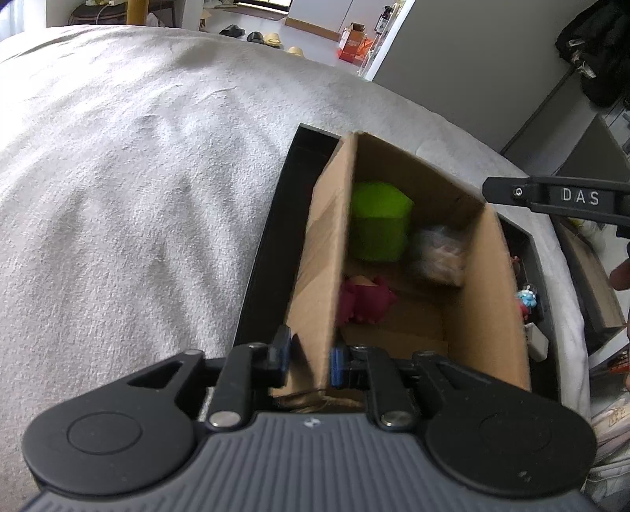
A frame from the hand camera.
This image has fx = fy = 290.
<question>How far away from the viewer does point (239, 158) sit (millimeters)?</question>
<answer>320 millimeters from the camera.</answer>
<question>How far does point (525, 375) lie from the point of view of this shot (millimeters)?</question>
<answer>Approximately 149 millimeters.</answer>
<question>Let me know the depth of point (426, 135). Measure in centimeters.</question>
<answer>The camera is 53.0 centimeters from point (426, 135).</answer>
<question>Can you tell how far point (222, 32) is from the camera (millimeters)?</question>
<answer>Point (222, 32) sits about 1559 millimeters away.</answer>
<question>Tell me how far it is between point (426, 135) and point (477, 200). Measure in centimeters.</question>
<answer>That's roughly 36.1 centimeters.</answer>
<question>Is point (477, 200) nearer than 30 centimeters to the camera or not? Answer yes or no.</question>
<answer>Yes.</answer>
